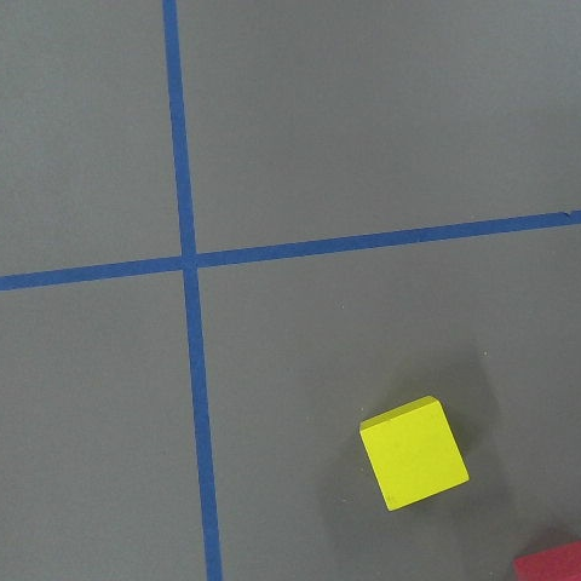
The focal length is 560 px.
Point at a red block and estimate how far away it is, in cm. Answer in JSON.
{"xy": [575, 562], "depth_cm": 34.3}
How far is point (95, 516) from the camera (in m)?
0.368
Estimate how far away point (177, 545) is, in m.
0.367
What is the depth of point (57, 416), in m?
0.375
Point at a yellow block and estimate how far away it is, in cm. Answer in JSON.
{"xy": [409, 441], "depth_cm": 32.9}
